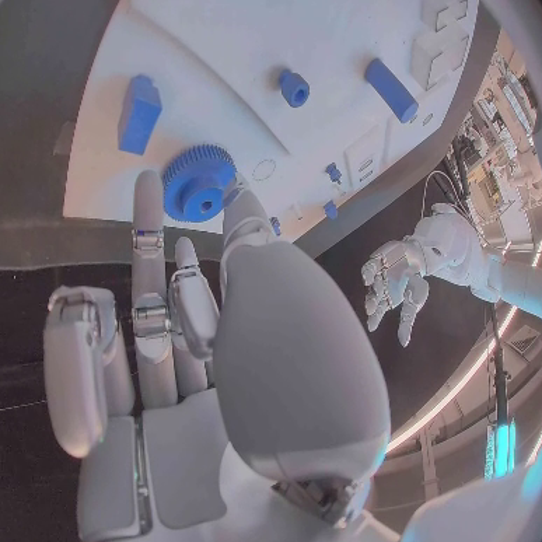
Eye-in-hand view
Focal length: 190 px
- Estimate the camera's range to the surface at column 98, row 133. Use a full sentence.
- From the viewpoint of this photo, the surface at column 98, row 133 is 5.9 centimeters away.
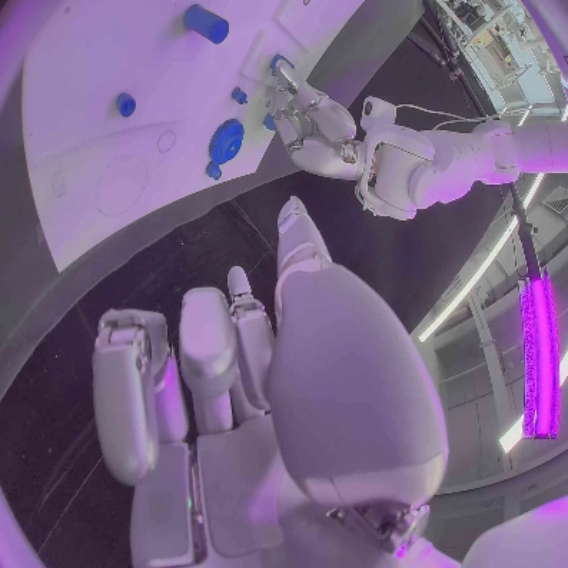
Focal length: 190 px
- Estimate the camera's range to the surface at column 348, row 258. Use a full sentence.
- From the viewpoint of this photo, the surface at column 348, row 258 is 105.6 centimeters away.
